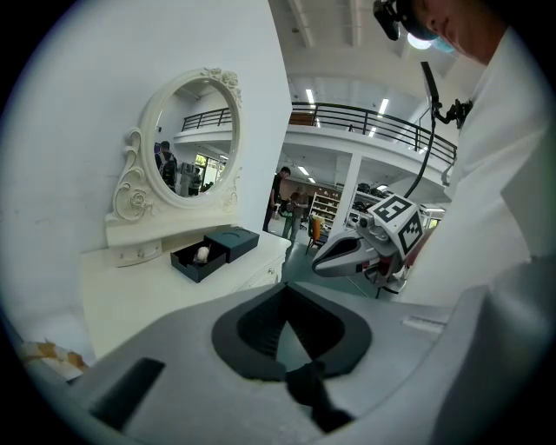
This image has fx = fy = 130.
<question>Determine whether the surface at column 304, row 150 or the surface at column 234, row 286 is closer to the camera.</question>
<answer>the surface at column 234, row 286</answer>
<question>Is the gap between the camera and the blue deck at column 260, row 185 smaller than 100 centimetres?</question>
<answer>not in the image</answer>
<question>Could you work out the distance between the surface at column 346, row 119 and the railed mezzanine at column 373, row 121? Give it in cm. Spell it out.</question>
<answer>sixty-six centimetres</answer>
